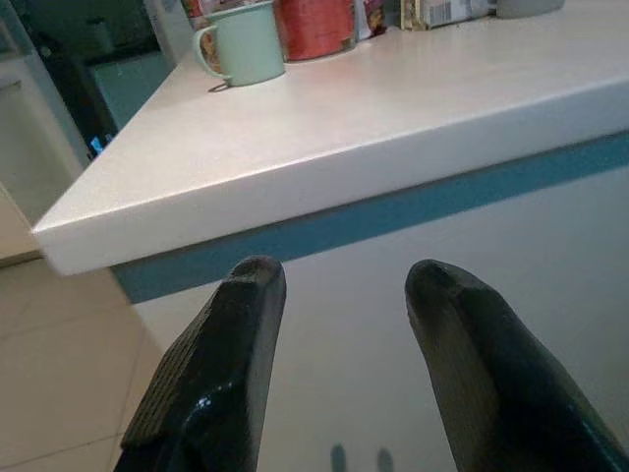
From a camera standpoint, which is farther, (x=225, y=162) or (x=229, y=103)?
(x=229, y=103)

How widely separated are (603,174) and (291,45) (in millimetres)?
419

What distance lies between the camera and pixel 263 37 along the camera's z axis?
475 millimetres

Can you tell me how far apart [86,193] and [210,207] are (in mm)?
95

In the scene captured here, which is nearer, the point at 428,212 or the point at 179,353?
the point at 179,353

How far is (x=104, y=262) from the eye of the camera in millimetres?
250

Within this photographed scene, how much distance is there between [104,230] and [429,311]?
0.705 ft

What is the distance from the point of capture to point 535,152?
262 millimetres

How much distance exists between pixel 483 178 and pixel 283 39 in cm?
39.5

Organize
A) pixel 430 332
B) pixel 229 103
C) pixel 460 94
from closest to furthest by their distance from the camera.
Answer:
pixel 430 332, pixel 460 94, pixel 229 103

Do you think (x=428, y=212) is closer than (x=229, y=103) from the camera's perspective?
Yes

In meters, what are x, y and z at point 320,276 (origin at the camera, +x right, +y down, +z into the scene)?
(0.002, 0.032, 0.304)

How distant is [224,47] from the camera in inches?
18.54

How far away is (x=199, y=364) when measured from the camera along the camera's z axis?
6.1 centimetres

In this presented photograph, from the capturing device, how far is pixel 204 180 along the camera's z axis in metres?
0.236

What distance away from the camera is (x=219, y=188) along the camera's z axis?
234 mm

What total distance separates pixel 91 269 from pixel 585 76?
1.122 feet

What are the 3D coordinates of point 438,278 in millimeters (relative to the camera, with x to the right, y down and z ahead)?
(26, 10, 88)

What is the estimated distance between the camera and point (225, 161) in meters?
0.259

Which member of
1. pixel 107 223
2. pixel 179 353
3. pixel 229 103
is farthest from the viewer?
pixel 229 103

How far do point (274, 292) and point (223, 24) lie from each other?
0.459m

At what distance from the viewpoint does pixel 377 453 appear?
46.3 centimetres

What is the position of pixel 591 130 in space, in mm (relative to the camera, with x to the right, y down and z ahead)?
(179, -68, 261)
